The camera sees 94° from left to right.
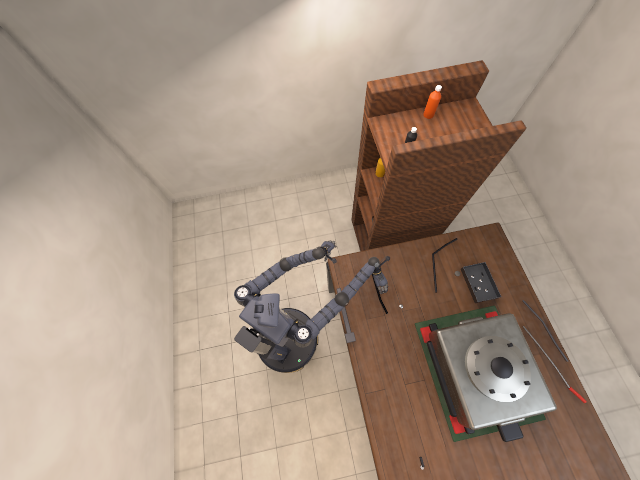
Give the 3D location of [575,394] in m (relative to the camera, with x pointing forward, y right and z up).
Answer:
(1.825, 1.566, -0.947)

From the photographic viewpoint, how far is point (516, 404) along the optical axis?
5.338 ft

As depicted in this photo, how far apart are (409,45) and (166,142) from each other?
7.183ft

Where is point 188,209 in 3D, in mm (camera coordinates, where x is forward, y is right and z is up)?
(3426, -1514, 351)

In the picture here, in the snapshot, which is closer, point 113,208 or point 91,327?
point 91,327

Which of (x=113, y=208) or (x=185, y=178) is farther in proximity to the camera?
(x=185, y=178)

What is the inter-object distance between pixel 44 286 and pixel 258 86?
6.321 feet

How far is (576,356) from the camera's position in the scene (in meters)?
2.642

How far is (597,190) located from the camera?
2581 millimetres

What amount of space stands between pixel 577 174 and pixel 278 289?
3.005m

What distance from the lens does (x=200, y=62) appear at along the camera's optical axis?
6.866ft

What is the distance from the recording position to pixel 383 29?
2.149 metres

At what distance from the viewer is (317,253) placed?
1.730 meters

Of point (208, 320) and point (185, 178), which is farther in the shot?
point (185, 178)

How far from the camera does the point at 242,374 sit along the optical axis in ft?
8.860

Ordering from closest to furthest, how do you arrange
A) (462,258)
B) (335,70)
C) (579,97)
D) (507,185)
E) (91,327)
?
(91,327) < (462,258) < (335,70) < (579,97) < (507,185)

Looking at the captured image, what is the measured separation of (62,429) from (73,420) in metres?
0.074

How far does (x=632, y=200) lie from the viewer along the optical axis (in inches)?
91.61

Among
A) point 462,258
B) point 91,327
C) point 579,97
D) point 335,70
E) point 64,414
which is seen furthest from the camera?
point 579,97

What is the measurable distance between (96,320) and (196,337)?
1035 mm

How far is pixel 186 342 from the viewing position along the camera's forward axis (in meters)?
2.834

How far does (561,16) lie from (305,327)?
3.080 m

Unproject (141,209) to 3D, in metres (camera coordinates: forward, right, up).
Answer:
(2.769, -1.661, 0.284)
